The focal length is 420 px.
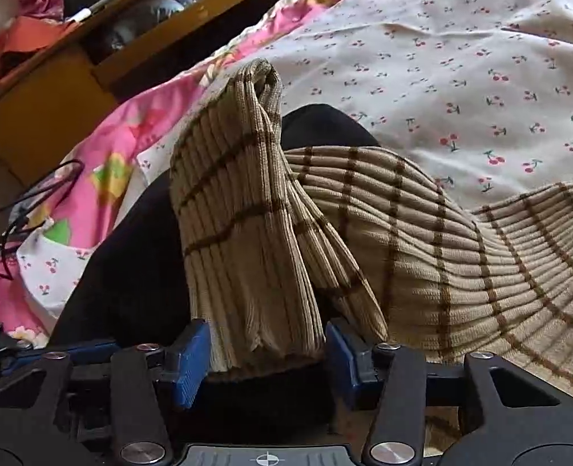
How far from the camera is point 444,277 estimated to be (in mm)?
181

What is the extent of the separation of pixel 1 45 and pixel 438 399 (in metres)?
1.405

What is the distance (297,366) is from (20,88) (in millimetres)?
1143

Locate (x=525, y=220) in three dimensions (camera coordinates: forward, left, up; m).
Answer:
(0.222, -0.140, 0.007)

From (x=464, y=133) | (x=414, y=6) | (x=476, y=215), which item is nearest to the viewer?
(x=476, y=215)

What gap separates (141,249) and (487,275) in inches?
7.18

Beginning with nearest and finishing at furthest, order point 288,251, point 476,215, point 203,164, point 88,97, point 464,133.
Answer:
point 288,251 → point 203,164 → point 476,215 → point 464,133 → point 88,97

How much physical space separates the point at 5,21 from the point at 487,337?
1.620 metres

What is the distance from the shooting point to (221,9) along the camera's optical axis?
1105 mm

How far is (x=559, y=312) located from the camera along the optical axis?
0.580 feet

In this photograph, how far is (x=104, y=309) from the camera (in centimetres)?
21.4

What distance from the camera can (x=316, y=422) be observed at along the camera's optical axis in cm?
18.7

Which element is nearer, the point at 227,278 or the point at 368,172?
the point at 227,278

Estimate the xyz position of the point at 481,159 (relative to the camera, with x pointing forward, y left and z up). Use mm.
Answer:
(274, -137, 51)

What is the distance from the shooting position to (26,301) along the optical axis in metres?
0.303

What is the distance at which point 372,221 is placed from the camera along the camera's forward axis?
18.4 cm

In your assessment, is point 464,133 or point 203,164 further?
point 464,133

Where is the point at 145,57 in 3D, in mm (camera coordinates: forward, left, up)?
(1056, 386, 483)

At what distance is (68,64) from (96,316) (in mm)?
1025

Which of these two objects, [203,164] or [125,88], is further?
[125,88]

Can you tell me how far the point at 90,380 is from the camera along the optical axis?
0.252 ft

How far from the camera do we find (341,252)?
0.555 ft

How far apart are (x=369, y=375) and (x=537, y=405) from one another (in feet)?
0.122
